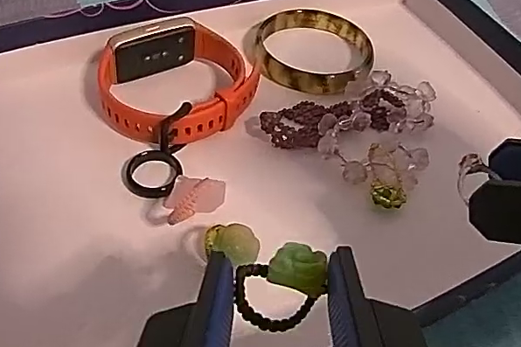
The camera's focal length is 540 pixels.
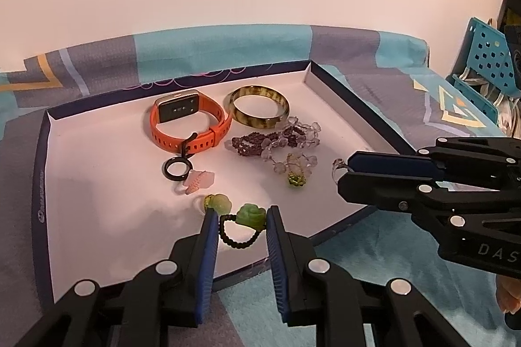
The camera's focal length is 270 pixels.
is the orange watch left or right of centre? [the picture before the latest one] left
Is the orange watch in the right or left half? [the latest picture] left
